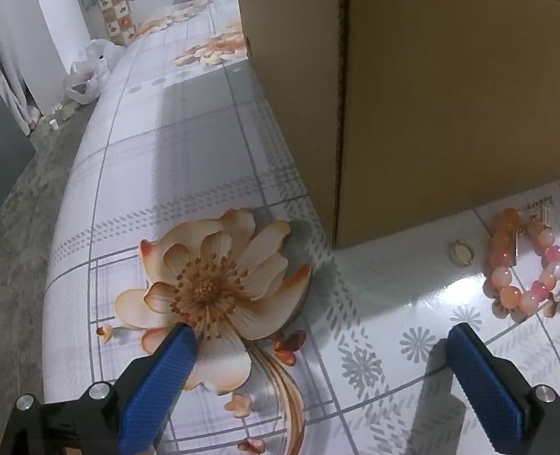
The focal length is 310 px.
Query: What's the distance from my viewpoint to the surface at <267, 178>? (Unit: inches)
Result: Around 6.0 in.
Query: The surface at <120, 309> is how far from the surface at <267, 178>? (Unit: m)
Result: Around 0.094 m.
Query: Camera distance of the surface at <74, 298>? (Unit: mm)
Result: Around 124 mm.
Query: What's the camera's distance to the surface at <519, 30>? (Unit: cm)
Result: Around 5.2 cm.
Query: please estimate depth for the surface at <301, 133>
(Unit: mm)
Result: Around 122 mm.
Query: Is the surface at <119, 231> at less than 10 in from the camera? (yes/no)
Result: Yes.
